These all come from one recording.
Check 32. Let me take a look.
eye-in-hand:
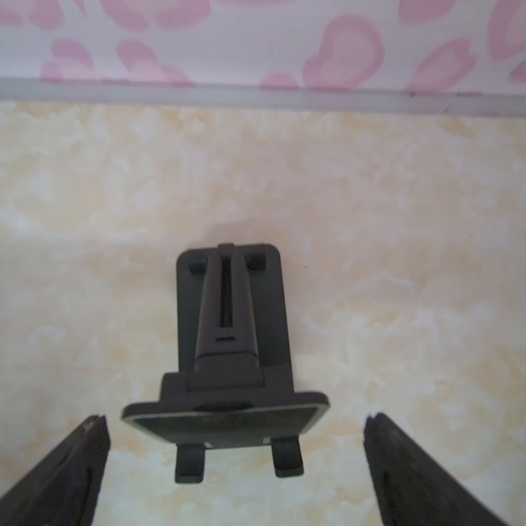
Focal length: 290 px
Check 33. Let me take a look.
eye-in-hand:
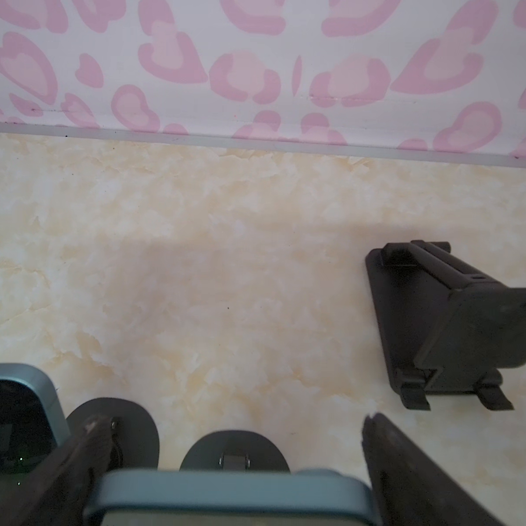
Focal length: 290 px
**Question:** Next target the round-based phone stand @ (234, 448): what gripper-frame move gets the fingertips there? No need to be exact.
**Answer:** right 0.00 m, down 0.12 m, forward 0.07 m

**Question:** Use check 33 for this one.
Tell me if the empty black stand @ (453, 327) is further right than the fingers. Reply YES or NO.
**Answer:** YES

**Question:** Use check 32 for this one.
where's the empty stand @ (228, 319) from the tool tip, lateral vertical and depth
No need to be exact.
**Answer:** left 0.00 m, up 0.00 m, forward 0.05 m

